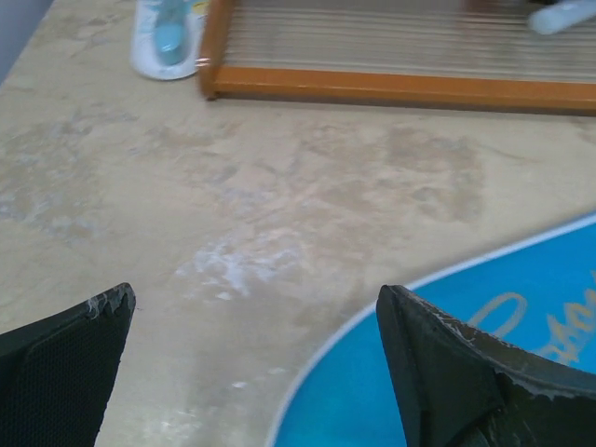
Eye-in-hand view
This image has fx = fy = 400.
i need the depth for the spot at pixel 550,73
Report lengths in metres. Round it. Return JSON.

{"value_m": 0.35}

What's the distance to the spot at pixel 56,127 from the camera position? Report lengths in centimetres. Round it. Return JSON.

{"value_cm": 31}

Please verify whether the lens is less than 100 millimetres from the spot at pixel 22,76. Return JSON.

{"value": false}

